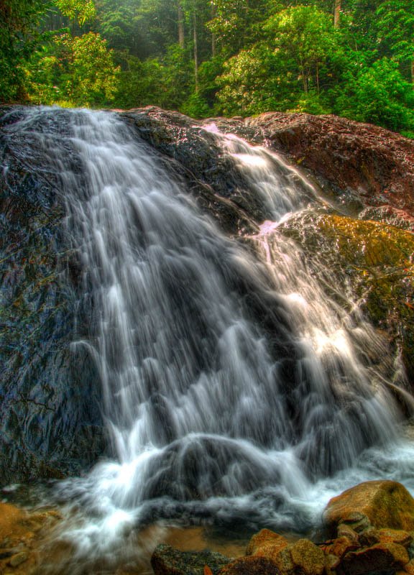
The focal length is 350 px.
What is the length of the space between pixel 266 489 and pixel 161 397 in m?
1.33

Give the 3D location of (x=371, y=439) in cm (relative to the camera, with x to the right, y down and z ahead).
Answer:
(169, 156, 362)

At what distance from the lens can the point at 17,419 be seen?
3.17m

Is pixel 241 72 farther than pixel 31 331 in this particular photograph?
Yes

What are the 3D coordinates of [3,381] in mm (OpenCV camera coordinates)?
(-1907, 878, 3312)

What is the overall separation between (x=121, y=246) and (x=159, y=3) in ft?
93.5

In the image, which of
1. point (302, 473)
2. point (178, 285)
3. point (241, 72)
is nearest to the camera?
point (302, 473)

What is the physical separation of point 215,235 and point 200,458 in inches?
124

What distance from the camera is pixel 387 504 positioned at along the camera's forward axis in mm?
2381

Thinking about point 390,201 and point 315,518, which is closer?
point 315,518

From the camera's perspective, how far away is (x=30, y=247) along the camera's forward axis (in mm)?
4133

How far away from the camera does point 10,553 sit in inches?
88.8

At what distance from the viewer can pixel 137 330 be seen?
161 inches

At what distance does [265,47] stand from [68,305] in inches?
623

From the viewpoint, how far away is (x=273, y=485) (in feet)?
10.5

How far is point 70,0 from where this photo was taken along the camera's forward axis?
11953 mm

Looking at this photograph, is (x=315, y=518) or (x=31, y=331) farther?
(x=31, y=331)

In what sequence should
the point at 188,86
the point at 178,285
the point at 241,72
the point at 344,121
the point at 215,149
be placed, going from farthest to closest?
the point at 188,86 → the point at 241,72 → the point at 344,121 → the point at 215,149 → the point at 178,285

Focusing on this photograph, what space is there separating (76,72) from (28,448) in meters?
18.1

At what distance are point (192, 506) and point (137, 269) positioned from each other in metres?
2.76

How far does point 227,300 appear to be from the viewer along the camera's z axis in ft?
15.1

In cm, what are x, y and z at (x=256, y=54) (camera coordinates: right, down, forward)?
(214, -998, 1519)

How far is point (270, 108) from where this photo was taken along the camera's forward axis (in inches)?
569
